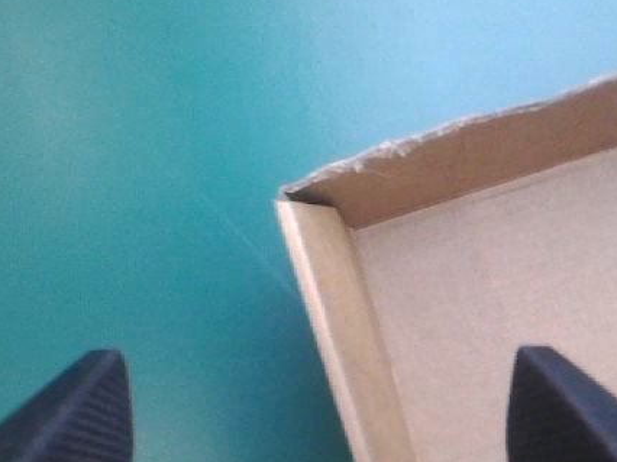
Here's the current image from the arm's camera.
Query: Left or right of the claw is the box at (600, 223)?
Result: Right
Query: Along the gripper's pointing direction, how far is the fingertip plane from the box? Round it.
Result: About 16 centimeters
